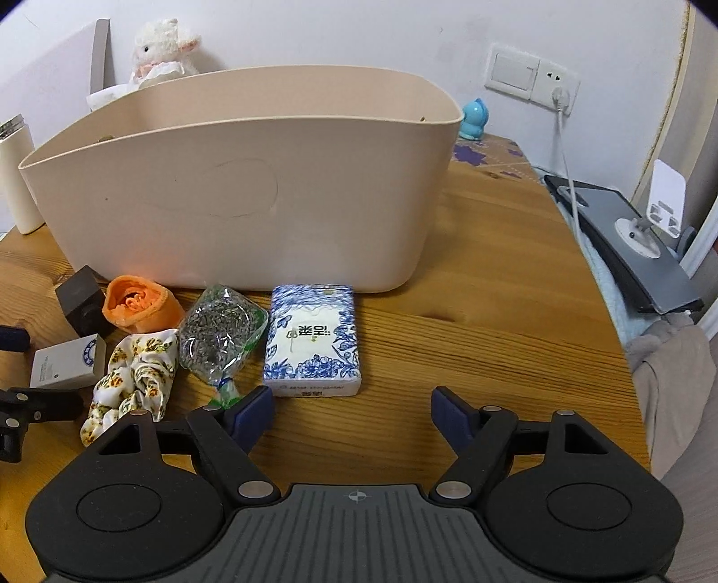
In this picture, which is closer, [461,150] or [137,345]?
[137,345]

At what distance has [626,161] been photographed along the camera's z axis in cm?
46.9

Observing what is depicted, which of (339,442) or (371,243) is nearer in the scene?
(339,442)

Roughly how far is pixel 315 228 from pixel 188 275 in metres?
0.089

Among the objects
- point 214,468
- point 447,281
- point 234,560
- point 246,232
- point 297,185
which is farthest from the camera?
point 447,281

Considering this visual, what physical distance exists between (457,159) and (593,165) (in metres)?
0.371

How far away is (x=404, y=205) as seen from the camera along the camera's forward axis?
159 millimetres

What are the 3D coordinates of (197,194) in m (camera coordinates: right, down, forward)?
(-0.079, -0.059, 0.142)

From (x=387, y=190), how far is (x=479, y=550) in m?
0.145

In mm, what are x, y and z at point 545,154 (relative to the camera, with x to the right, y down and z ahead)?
(358, -308, 518)

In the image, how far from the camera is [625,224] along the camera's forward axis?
415 mm

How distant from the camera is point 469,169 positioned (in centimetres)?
37.7

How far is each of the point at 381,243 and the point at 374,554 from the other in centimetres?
15.5

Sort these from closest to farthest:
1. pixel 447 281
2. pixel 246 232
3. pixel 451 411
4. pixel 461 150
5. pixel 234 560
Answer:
1. pixel 234 560
2. pixel 451 411
3. pixel 246 232
4. pixel 447 281
5. pixel 461 150

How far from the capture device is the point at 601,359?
0.194 metres

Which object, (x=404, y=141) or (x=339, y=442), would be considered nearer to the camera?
(x=404, y=141)

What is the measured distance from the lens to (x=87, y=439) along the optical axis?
0.387ft

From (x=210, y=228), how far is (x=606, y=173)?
724mm

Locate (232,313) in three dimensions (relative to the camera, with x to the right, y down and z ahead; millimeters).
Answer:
(-65, -1, 163)

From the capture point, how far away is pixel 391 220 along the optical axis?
16.5cm

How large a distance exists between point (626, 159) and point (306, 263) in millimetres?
703

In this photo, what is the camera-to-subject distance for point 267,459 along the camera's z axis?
0.144 m

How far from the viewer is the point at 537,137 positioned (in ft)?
1.633
